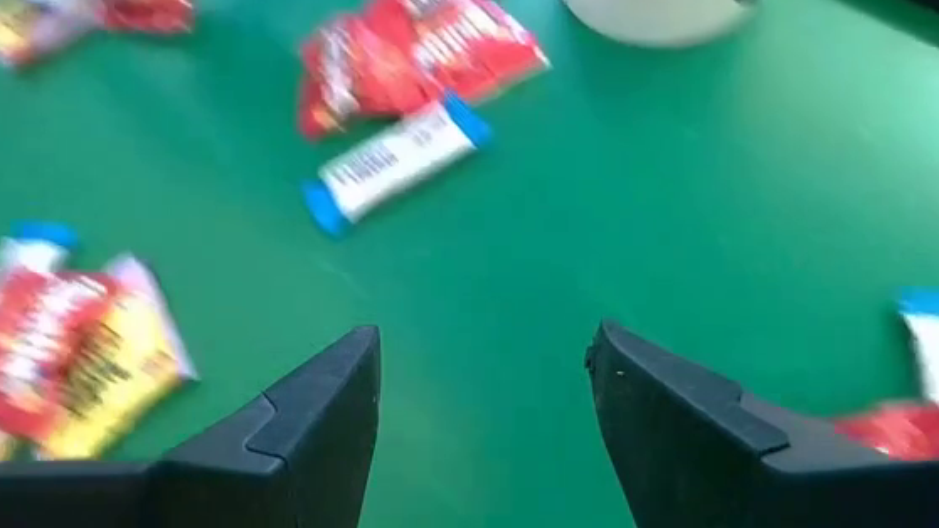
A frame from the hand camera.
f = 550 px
(1) Does the end effector need a leftward or rightward shift to align with the yellow sour-candy packet located at (133, 364)? Tell me briefly.
Solution: For the yellow sour-candy packet located at (133, 364), it's left.
(2) Along the gripper's pointing direction, would the yellow sour-candy packet located at (133, 364) lie beyond a 0.2 m advance? (Y/N)
Solution: N
